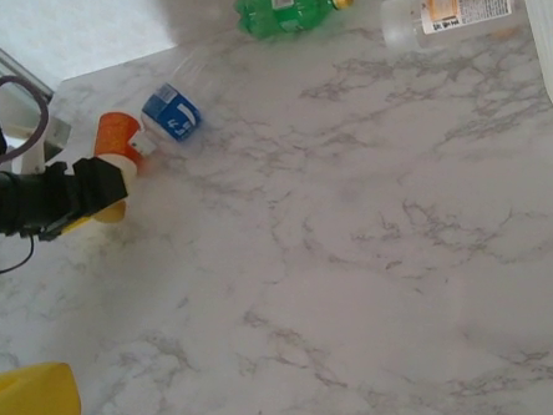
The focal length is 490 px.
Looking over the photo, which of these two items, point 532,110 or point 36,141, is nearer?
point 532,110

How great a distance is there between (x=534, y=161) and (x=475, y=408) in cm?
20.5

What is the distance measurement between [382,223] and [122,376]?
30.1 cm

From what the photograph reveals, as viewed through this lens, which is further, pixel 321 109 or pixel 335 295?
pixel 321 109

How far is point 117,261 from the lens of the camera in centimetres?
60.0

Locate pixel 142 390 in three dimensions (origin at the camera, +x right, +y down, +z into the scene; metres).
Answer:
(-0.128, 0.176, 0.484)

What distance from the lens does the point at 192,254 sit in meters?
0.542

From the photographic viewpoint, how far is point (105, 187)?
537 millimetres

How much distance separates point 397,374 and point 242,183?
0.279 meters

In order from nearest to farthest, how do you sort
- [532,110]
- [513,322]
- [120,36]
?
[513,322] → [532,110] → [120,36]

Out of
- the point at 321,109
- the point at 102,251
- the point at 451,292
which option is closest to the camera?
the point at 451,292

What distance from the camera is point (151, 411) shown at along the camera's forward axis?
466 millimetres

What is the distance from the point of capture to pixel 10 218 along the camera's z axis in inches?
18.36

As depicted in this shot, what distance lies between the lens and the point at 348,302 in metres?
0.418

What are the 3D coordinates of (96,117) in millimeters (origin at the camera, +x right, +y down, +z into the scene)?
(-287, -144, 808)

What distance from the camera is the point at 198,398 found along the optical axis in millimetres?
447

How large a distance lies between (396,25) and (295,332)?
0.323m

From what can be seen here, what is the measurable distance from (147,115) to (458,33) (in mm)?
376

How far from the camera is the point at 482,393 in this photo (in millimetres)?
330

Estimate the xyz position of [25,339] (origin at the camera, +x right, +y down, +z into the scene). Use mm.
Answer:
(-299, 158, 612)

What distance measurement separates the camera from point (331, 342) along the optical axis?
1.336 feet

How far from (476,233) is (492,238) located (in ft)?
0.046

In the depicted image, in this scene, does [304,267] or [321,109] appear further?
[321,109]
